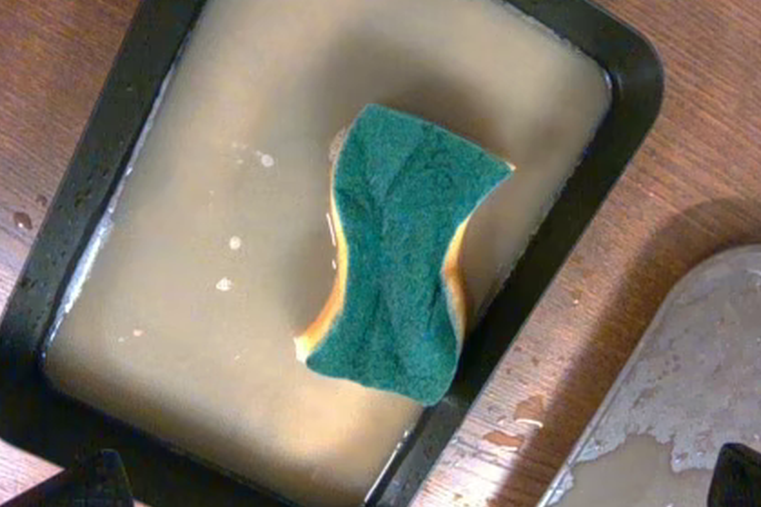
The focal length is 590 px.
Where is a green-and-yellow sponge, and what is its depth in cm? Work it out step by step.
Pixel: (396, 244)
Edges: (359, 384), (433, 123)
Size in the image = √((433 − 359)² + (384 − 123)²) = 271 px
Physical size ≈ 11.5 cm
Distance from the camera = focal length × physical size ÷ size in the image = 590 × 11.5 ÷ 271 = 25.0 cm
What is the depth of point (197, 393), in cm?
28.7
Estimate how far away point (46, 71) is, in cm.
25.5
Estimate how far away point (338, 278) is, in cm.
25.3
